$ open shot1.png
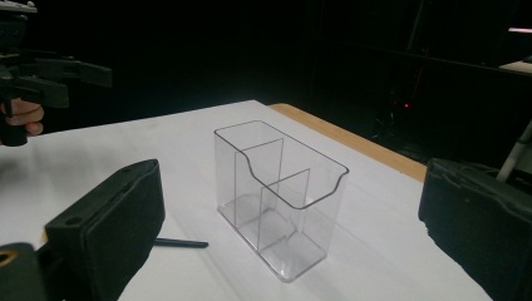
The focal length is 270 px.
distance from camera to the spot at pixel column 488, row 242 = 66 millimetres
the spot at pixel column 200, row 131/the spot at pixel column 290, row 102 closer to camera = the spot at pixel column 200, row 131
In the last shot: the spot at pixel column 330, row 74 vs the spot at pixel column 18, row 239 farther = the spot at pixel column 330, row 74
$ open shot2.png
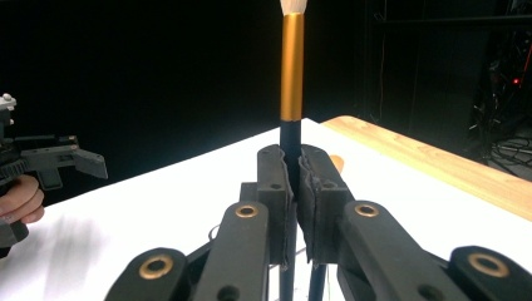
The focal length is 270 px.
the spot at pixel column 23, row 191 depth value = 284 millimetres
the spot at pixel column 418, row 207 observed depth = 295 millimetres
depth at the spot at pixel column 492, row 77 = 1349 millimetres
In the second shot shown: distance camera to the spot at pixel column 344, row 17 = 1183 millimetres
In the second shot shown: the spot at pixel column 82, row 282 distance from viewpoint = 279 millimetres
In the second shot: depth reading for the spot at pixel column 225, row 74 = 1017 millimetres
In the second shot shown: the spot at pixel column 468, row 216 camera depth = 273 millimetres
